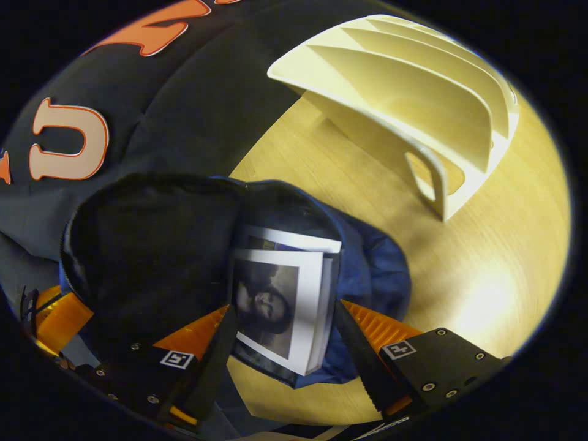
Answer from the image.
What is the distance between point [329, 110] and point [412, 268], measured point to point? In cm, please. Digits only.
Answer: 21.9
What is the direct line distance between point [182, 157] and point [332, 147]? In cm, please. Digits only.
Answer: 34.3
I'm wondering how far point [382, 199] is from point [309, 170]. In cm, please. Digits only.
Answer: 15.4
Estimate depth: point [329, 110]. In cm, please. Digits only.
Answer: 18.2
